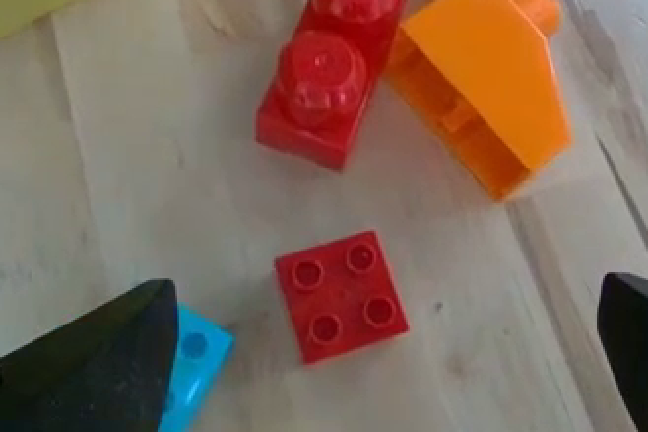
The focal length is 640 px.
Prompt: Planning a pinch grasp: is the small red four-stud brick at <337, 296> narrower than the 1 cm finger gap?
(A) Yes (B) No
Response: B

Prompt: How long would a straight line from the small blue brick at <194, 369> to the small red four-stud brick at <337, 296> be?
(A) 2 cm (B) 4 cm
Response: B

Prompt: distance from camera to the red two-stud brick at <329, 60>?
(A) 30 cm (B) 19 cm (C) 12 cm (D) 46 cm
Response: B

